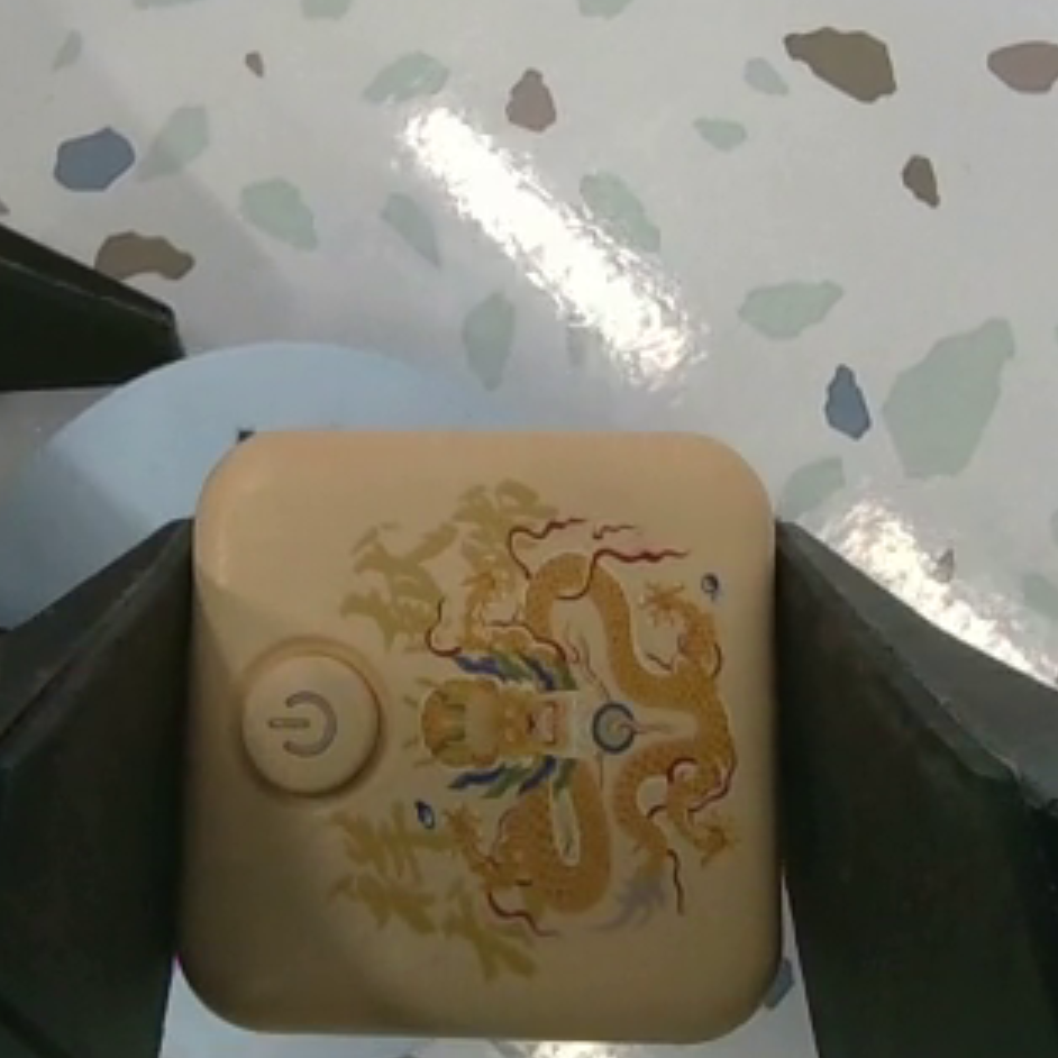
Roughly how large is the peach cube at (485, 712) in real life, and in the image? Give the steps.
Actual size ≈ 5.4 cm
Edges: (477, 1035), (492, 436)
Apparent size = √((492 − 477)² + (1035 − 436)²) = 599 px
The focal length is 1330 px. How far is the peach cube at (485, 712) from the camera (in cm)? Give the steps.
Depth = focal length × actual size ÷ apparent size = 1330 × 5.4 ÷ 599 = 12.0 cm
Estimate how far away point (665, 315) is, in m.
0.216
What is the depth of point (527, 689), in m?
0.121
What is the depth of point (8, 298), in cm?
18.6
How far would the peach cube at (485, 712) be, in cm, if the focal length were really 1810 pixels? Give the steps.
Depth = focal length × actual size ÷ apparent size = 1810 × 5.4 ÷ 599 = 16.3 cm
